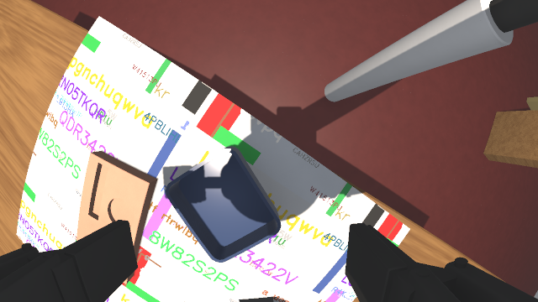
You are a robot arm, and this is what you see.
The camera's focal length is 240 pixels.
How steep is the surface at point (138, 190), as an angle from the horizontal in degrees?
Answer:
0
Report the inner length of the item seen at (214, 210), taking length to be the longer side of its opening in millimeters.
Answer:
78
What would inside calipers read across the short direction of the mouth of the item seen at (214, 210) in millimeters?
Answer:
65
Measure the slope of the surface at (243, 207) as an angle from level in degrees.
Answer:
0
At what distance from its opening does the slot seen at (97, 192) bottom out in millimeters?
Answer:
9
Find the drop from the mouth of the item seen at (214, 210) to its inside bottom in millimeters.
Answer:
28
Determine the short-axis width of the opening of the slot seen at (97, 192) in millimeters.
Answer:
14
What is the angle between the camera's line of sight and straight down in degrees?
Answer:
6
